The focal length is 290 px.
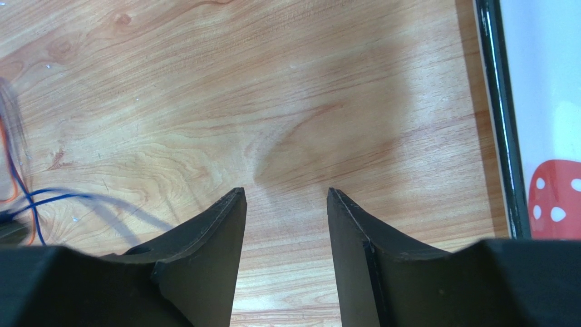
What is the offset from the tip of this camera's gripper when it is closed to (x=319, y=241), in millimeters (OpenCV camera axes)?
(19, 28, 17)

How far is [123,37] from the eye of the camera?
6.13 inches

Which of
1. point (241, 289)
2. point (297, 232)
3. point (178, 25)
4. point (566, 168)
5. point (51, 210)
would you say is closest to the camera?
point (566, 168)

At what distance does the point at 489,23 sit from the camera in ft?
0.33

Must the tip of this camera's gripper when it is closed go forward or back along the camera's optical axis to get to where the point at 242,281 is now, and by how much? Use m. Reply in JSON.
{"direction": "forward", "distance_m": 0.042}

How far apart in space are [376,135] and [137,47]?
133mm

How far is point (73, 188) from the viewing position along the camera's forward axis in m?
0.20

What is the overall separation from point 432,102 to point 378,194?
5.0 centimetres

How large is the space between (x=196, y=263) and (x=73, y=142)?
169mm

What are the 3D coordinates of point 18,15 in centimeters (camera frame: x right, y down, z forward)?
(-15.5, -8.5, 16.8)

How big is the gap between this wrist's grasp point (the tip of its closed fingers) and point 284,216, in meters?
0.02

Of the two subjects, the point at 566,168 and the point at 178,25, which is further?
the point at 178,25

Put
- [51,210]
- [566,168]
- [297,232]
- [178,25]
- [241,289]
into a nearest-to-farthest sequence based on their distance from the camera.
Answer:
1. [566,168]
2. [178,25]
3. [297,232]
4. [241,289]
5. [51,210]

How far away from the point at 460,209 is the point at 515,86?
0.06m

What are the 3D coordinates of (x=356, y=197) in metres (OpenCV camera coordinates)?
(0.036, 0.018, 0.152)

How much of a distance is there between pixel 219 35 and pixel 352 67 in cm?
6.6

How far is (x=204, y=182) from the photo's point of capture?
173 millimetres

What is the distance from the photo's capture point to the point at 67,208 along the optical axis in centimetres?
21.2

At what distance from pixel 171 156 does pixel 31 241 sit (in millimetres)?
169

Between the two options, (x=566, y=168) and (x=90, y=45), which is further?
(x=90, y=45)

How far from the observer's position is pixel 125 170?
186 millimetres

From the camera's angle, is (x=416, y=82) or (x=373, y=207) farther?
(x=373, y=207)

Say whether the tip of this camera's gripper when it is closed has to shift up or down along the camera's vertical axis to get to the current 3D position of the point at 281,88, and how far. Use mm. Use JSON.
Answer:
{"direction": "up", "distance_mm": 53}

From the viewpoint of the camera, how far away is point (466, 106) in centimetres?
12.5

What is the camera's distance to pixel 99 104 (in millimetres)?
174

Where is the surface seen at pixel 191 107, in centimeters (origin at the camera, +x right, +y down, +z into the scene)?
(-5.2, -3.0, 15.9)

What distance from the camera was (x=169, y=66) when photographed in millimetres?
154
